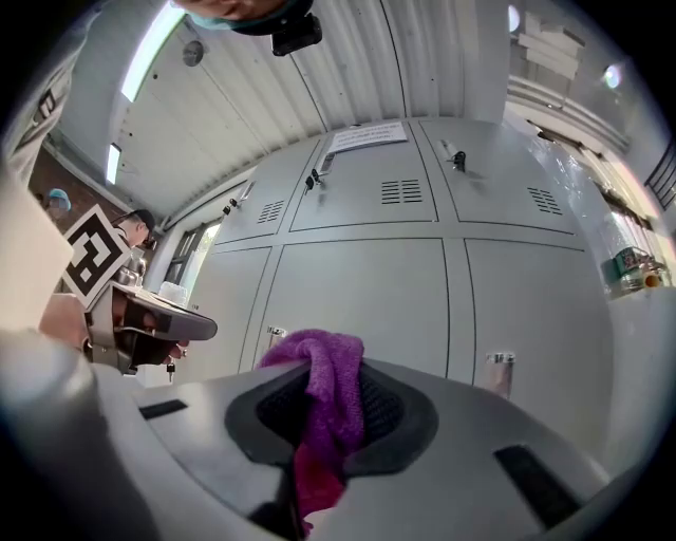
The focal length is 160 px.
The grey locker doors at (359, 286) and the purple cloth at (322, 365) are 0.135 m apart.
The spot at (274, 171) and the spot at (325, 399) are 0.600 m apart.
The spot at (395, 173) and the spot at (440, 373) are 0.332 m apart.
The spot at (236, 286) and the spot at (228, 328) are 0.083 m apart.
